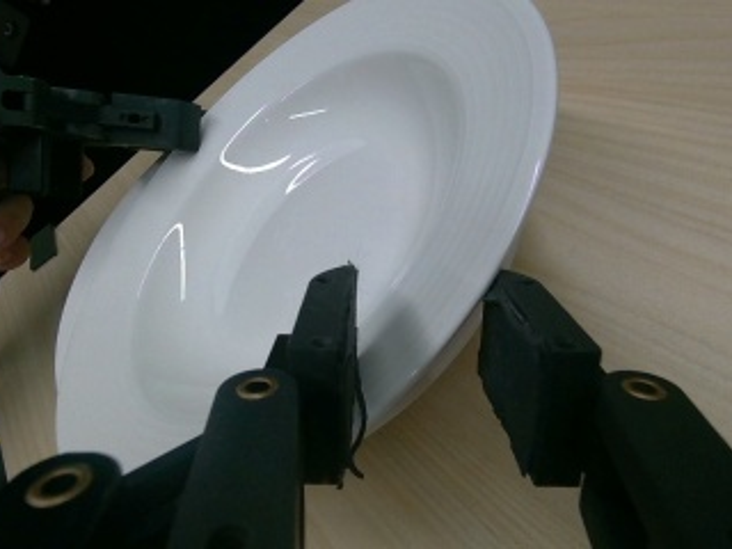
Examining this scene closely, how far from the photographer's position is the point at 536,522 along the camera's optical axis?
0.465 ft

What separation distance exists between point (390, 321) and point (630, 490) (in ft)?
0.200

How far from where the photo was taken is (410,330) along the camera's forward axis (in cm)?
10.1

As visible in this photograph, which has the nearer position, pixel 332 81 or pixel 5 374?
pixel 332 81

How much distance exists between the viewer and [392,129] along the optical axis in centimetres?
20.2

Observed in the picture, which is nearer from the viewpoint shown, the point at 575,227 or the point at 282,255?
the point at 575,227

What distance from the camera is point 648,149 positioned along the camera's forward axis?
195 millimetres

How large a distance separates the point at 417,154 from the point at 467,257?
0.096m

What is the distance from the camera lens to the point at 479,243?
10.1 cm

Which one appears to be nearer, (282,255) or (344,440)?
(344,440)

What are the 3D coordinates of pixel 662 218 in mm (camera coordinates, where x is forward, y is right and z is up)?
(177, 107, 20)

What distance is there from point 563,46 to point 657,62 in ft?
0.162

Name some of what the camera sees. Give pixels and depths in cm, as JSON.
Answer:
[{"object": "top plate", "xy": [330, 149], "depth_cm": 22.5}]

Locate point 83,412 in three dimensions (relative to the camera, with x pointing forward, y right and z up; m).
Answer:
(0.180, -0.102, -0.050)

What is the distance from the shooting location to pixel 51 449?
0.800 feet

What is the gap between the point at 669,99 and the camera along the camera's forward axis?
205 mm

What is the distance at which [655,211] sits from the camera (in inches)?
7.08

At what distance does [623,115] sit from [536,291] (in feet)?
0.537
